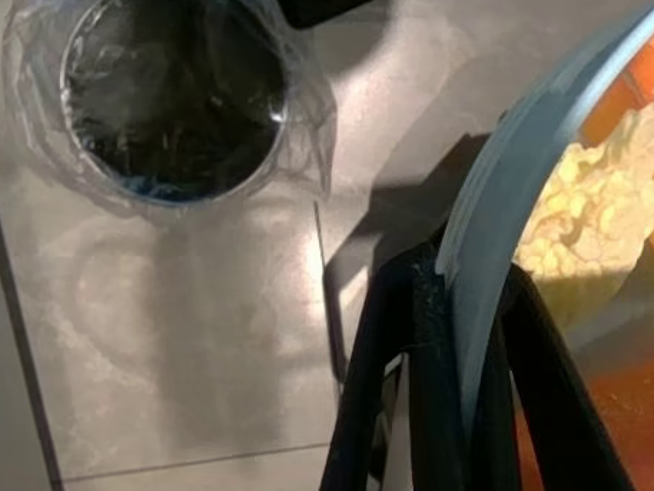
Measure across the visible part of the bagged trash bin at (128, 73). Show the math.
Physical size: about 25.4 cm
Endpoints: (6, 93), (306, 46)
Size in pixels = sqrt((306 - 6)^2 + (93 - 46)^2) = 304 px
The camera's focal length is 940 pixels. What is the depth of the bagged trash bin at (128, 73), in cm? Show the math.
Distance from the camera = focal length * physical size / size in pixels = 940 * 25.4 / 304 = 78.5 cm
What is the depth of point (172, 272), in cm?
111.7
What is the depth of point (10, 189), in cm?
106.4
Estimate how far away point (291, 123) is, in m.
0.798
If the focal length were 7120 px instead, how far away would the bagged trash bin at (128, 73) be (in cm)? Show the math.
Distance from the camera = focal length * physical size / size in pixels = 7120 * 25.4 / 304 = 594.9 cm
